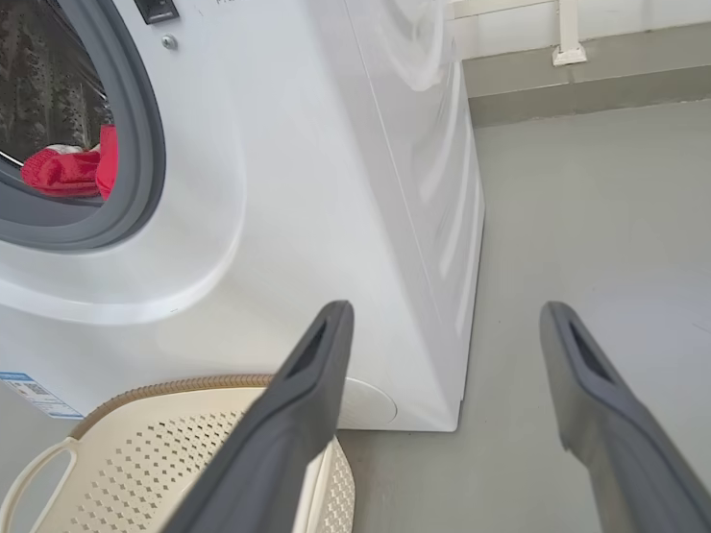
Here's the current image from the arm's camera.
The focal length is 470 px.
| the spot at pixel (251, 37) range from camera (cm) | 24.5 |
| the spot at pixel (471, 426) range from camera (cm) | 49.3 |
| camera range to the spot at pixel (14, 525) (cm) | 44.5 |
